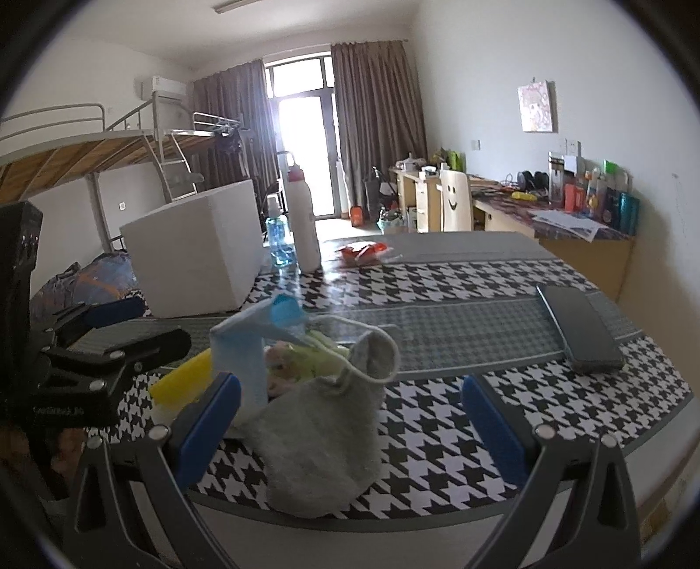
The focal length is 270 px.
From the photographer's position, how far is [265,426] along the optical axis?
0.13 m

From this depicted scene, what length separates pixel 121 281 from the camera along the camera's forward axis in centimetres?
101.8

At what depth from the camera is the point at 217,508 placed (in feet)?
0.40

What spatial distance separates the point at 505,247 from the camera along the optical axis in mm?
457

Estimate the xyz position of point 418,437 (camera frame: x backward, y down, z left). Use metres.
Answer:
(-0.168, 0.098, -0.048)

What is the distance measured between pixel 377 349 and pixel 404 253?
1.071 ft

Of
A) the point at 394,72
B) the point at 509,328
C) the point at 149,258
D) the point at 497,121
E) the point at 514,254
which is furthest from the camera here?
the point at 394,72

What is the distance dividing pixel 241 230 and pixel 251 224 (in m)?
0.06

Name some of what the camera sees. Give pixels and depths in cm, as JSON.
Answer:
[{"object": "dark flat case", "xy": [578, 328], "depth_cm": 21.1}, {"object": "grey sock", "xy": [320, 442], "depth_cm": 13.7}]

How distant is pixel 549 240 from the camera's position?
1.762ft

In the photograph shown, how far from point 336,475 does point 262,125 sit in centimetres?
405.3

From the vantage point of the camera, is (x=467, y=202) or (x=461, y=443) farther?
(x=467, y=202)

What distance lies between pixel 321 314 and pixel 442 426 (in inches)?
7.68

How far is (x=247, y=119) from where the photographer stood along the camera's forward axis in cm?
299.5

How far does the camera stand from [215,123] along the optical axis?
218.8 centimetres

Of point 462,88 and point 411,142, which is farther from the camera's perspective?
point 411,142

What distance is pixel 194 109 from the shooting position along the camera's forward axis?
9.244 ft

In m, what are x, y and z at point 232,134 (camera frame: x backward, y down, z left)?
(-2.381, -1.832, 1.316)
